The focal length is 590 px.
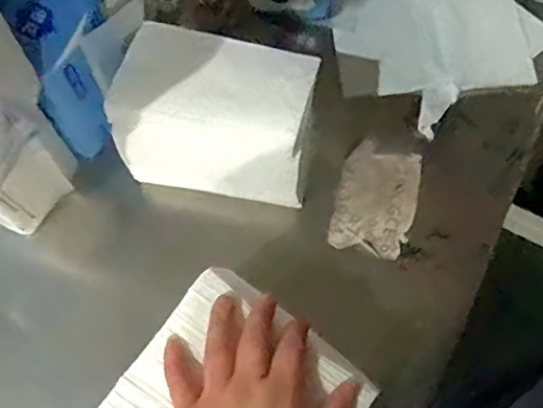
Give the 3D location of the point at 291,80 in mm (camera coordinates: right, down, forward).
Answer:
(16, -96, 460)

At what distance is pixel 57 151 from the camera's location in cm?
48.2

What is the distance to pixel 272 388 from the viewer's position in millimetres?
396

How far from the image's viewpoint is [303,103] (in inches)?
17.90

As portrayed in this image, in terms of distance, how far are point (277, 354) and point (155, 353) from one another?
3.60 inches

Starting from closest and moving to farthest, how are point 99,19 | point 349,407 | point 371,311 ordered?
point 349,407 < point 99,19 < point 371,311

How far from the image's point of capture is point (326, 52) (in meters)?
0.614

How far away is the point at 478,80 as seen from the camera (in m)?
0.591

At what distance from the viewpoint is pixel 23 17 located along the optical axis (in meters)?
0.437

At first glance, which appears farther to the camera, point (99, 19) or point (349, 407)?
point (99, 19)

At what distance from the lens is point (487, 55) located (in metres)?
0.598

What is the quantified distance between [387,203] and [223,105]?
193mm

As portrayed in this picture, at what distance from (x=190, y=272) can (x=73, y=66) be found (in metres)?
0.265

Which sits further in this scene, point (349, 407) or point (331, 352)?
point (331, 352)

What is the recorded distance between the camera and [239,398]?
39.1cm

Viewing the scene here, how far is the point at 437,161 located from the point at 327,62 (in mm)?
149

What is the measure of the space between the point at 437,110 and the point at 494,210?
0.359 feet

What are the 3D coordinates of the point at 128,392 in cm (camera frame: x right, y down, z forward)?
(-10.2, 13.5, 42.1)

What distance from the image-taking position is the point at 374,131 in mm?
571

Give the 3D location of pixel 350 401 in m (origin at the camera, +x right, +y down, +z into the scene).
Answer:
(0.055, 0.136, 0.413)

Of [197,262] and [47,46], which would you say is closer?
[47,46]

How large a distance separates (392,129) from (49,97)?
1.019 ft

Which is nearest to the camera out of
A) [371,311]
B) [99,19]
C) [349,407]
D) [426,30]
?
[349,407]
